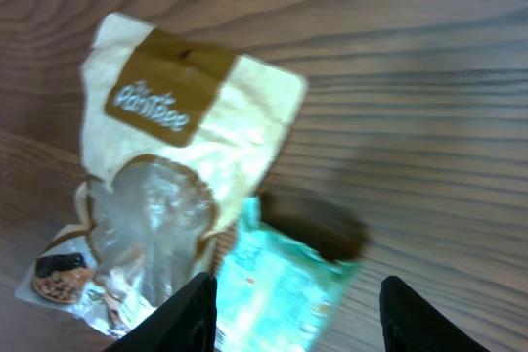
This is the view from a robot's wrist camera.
From the wrist camera view, how far is the small green packet at pixel column 282, row 286 from the fingertips? Round it. Tell me briefly.
9 cm from the fingertips.
